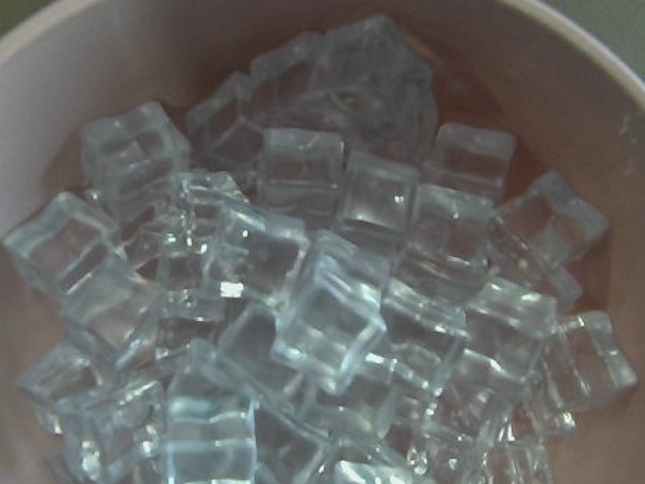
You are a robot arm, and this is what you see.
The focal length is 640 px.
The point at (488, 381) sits 178 mm from the camera.
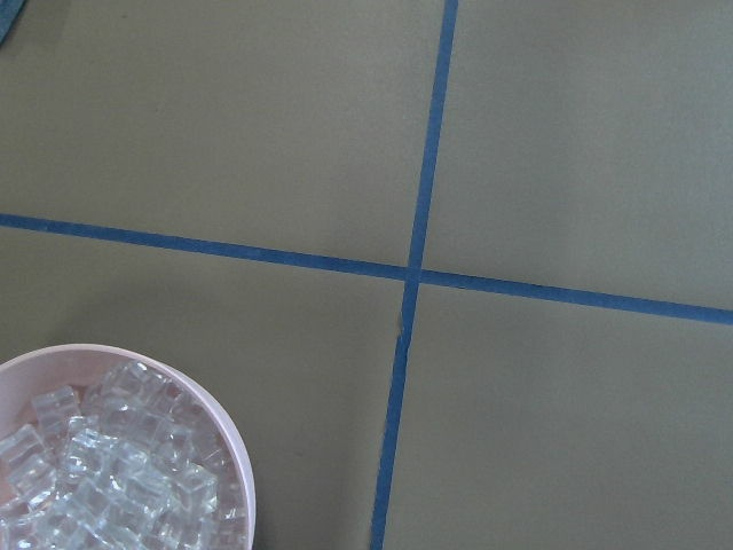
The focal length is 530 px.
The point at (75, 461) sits 331 mm from the camera.
